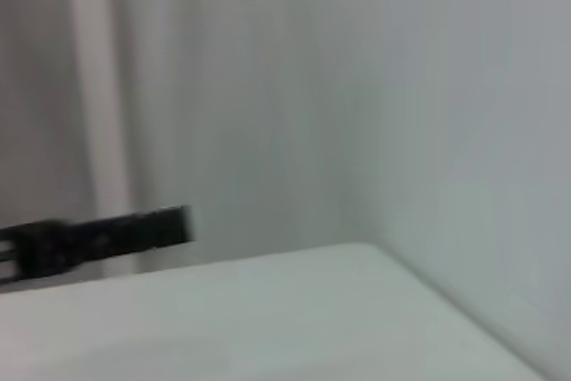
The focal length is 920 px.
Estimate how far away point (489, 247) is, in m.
0.746
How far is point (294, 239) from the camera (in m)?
1.114
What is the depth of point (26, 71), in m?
1.305
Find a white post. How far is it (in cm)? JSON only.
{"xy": [91, 58], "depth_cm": 131.5}
